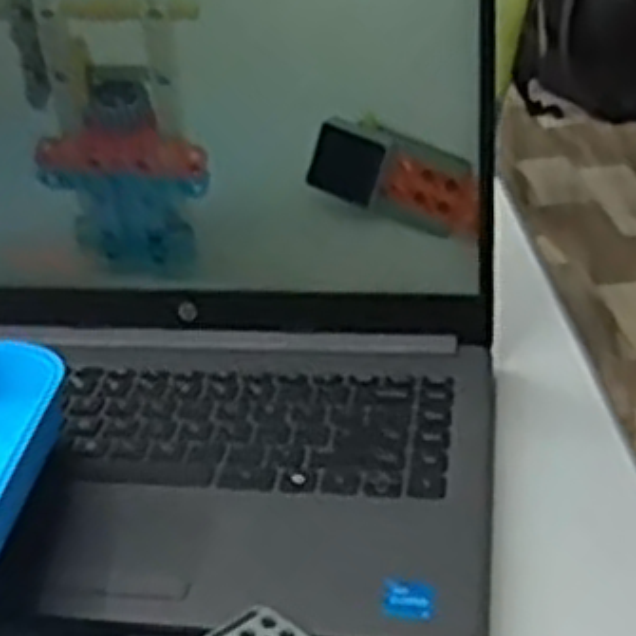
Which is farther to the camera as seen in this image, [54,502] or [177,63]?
[177,63]

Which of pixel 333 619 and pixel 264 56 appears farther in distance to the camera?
pixel 264 56

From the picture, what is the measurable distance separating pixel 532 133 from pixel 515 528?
2.169 metres

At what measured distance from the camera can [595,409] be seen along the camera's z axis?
617 millimetres

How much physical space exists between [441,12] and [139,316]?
0.227 metres

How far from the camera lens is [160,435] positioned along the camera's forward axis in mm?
598

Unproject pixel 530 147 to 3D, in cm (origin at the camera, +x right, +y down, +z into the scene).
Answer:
(42.8, -34.7, 261.7)

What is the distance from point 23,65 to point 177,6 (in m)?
0.088

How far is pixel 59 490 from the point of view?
557 mm

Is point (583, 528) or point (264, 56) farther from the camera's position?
point (264, 56)

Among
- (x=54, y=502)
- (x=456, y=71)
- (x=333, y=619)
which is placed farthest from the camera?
(x=456, y=71)

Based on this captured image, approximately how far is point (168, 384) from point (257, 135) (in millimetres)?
133

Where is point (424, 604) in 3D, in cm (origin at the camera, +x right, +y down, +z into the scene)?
(4.0, 10.8, 48.8)

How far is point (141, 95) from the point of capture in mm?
639

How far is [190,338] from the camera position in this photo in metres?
0.674

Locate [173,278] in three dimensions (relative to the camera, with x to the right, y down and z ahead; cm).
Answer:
(-7.7, -2.1, 67.3)

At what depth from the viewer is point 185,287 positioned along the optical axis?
2.208 ft

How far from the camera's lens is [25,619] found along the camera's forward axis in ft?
1.614

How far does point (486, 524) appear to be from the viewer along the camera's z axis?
0.534m

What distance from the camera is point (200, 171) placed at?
65.1cm

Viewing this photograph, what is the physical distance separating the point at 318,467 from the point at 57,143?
0.224m

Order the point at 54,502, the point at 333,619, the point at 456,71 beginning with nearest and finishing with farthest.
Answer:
the point at 333,619 < the point at 54,502 < the point at 456,71

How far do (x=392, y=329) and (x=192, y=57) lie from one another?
17.4cm
